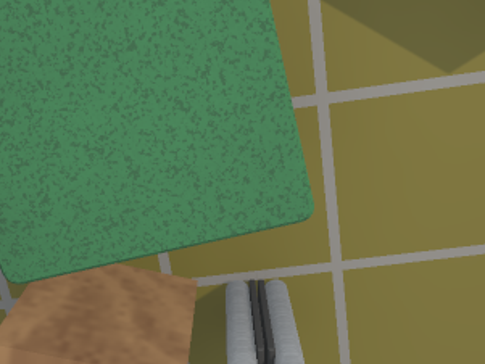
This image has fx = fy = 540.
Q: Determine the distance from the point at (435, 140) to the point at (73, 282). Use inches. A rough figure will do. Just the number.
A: 4
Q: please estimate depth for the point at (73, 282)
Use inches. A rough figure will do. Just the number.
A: 5
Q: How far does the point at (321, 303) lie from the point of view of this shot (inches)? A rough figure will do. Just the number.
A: 6
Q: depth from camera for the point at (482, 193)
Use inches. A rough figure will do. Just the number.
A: 5
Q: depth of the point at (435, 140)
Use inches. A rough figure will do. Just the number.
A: 5
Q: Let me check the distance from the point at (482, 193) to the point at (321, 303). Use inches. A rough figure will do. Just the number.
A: 2
